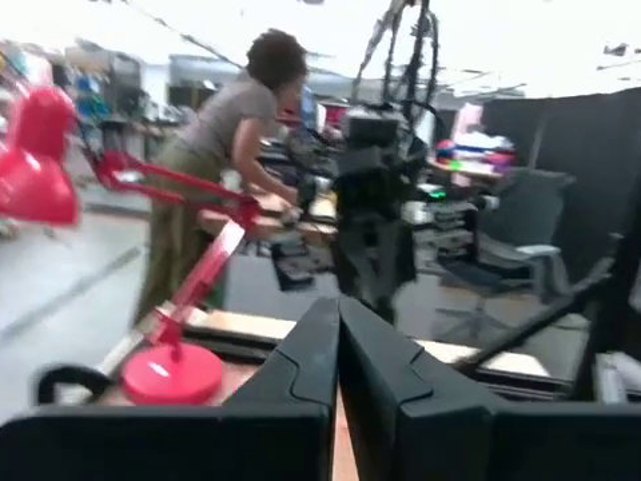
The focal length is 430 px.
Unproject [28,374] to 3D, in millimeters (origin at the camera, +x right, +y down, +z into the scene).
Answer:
(-1390, 639, 1969)

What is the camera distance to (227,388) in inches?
25.85

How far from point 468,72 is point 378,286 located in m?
5.102

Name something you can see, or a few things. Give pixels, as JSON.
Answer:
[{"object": "person", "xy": [215, 174]}]

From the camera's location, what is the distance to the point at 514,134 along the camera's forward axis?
13.506 ft

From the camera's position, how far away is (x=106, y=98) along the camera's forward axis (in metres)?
5.248

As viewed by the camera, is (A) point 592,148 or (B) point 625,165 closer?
(B) point 625,165

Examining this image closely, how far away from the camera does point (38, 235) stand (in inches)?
151.94

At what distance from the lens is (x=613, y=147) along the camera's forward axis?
298.6 cm

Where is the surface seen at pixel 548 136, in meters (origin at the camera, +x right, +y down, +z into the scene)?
(1.878, -0.855, 3.659)

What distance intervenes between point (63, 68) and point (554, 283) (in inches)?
221.58

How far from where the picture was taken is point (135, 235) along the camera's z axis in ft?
13.892

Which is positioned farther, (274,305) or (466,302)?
(466,302)

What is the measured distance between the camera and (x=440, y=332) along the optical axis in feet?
8.763

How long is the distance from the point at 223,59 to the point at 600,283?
542.0 centimetres

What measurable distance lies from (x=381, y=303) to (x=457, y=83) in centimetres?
508.3

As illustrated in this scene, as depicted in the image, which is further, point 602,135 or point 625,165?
point 602,135

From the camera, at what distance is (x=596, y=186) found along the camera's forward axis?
3022mm
